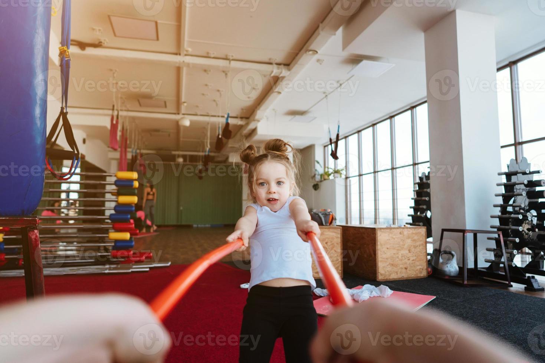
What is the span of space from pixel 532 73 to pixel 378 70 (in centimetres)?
247

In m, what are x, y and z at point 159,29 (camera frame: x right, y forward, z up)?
(-1.77, 5.34, 2.39)

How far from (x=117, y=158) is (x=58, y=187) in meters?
4.88

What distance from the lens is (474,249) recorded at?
394 cm

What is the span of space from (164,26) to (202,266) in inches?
214

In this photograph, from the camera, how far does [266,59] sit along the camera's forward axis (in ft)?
20.9

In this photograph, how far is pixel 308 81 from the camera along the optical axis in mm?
7344

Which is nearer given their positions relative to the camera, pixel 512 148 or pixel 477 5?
pixel 477 5

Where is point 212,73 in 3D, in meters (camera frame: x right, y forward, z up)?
(-1.21, 6.87, 2.18)

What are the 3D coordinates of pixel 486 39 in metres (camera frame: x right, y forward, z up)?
(2.81, 4.46, 1.86)

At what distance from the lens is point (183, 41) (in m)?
5.57

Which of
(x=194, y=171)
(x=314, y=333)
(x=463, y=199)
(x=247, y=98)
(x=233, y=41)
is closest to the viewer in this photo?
(x=314, y=333)

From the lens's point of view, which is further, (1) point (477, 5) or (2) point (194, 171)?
(2) point (194, 171)

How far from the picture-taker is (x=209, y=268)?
499 centimetres

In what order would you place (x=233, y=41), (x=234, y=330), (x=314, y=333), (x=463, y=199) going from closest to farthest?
(x=314, y=333) < (x=234, y=330) < (x=463, y=199) < (x=233, y=41)

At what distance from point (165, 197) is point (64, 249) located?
9.87 metres

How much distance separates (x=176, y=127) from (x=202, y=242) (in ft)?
14.1

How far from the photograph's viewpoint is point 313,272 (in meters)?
4.03

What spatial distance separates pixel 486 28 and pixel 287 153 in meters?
4.39

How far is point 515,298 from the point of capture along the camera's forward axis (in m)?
3.15

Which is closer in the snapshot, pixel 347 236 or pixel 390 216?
pixel 347 236

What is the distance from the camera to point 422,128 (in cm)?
838

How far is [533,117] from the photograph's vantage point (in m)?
5.68
